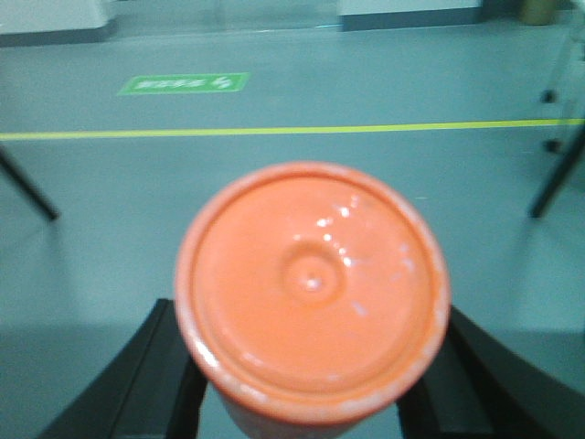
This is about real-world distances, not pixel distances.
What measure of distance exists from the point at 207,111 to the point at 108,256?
1.070 meters

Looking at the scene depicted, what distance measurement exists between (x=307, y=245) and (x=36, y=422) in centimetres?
130.9

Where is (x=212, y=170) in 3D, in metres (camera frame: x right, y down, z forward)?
(-0.340, -0.146, 1.933)

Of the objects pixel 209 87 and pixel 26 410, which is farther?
pixel 209 87

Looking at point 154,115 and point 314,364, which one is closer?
point 314,364

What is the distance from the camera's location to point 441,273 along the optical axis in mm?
93

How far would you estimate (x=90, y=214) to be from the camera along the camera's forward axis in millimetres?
1749

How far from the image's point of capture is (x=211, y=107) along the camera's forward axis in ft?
7.874

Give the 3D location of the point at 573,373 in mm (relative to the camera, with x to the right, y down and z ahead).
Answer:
(692, 416, 1119)

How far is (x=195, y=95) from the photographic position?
8.345 ft

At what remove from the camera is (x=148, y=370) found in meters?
0.095

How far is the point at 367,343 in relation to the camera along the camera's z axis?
0.089 m

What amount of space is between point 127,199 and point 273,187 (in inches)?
71.66

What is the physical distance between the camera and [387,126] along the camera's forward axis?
2112 mm

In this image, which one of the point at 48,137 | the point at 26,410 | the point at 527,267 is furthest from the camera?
the point at 48,137

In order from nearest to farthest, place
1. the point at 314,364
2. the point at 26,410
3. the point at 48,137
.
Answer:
the point at 314,364 < the point at 26,410 < the point at 48,137

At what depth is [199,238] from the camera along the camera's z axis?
0.319 feet

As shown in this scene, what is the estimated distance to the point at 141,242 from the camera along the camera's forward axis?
5.248 feet

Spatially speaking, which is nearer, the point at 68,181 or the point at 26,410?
the point at 26,410

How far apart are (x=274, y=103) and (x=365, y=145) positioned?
0.627 metres

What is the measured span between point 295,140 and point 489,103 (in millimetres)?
965

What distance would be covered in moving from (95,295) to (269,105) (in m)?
1.339

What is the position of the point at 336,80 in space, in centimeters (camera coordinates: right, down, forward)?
(25.4, -70.0, 256.3)
